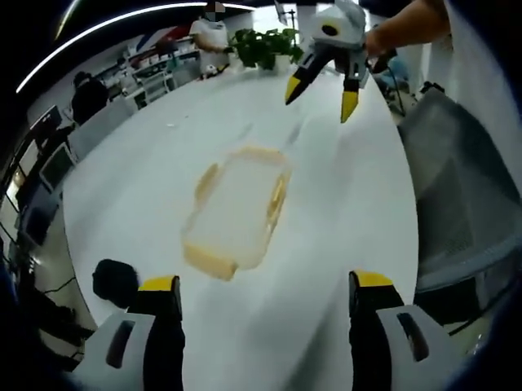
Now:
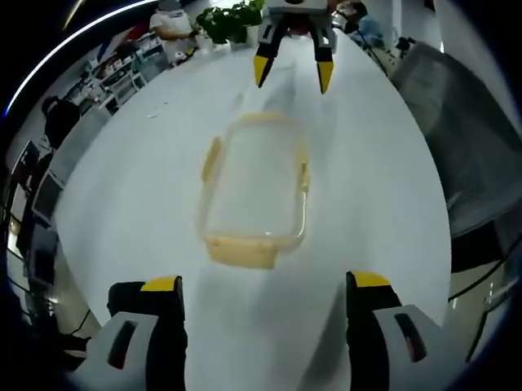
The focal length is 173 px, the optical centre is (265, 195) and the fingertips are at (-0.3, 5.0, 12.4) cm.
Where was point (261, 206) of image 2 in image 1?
[234, 228]
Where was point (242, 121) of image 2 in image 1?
[243, 152]
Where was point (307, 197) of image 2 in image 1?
[273, 229]
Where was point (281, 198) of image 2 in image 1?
[252, 225]
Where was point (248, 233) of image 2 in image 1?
[218, 249]
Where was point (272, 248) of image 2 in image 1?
[233, 263]
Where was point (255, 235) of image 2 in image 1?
[223, 250]
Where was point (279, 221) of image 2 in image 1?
[245, 244]
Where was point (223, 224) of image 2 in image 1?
[203, 237]
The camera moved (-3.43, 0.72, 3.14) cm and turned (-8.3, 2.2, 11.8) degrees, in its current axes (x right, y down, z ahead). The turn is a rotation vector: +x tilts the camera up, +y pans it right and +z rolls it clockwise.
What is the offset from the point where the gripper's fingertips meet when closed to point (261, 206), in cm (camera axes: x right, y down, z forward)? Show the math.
Same point in image 1: (234, 228)
Lens distortion: small
Corrected for the turn = (234, 228) rotated by (8.3, -2.2, -11.8) degrees = (233, 209)
Shift in x = 233 - 261 = -28 px
Pixels from centre = 233 - 265 = -32 px
Depth = (focal length * move right - pixels from centre * move ahead) / shift = (173 * (-3.43) - (-32) * 3.14) / (-28) = (-593.39 - (-100.48)) / (-28) = -492.91 / (-28) = 17.6 cm
Right of the camera = (x - centre x) * depth / focal length = (261 - 265) * 17.6 / 173 = -0.4 cm
Down from the camera = (y - centre y) * depth / focal length = (206 - 195) * 17.6 / 173 = 1.1 cm
From the fingertips = (right, down, depth) - fingertips = (-0.4, 1.1, 17.6) - (-0.3, 5.0, 12.4) = (-0.1, -3.9, 5.2) cm
Is that point where the fingertips would close? no
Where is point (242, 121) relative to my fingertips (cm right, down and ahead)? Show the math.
Same point in image 1: (243, 152)
Lens distortion: small
Corrected for the turn = (243, 152) rotated by (8.3, -2.2, -11.8) degrees = (224, 131)
Shift in x = 224 - 242 = -18 px
Pixels from centre = 224 - 265 = -41 px
Depth = (focal length * move right - pixels from centre * move ahead) / shift = (173 * (-3.43) - (-41) * 3.14) / (-18) = (-593.39 - (-128.74)) / (-18) = -464.65 / (-18) = 25.8 cm
Right of the camera: about -3.6 cm
Down from the camera: about -11.9 cm
From the fingertips = (right, down, depth) - fingertips = (-3.6, -11.9, 25.8) - (-0.3, 5.0, 12.4) = (-3.3, -16.9, 13.4) cm
Is that point where the fingertips would close? no
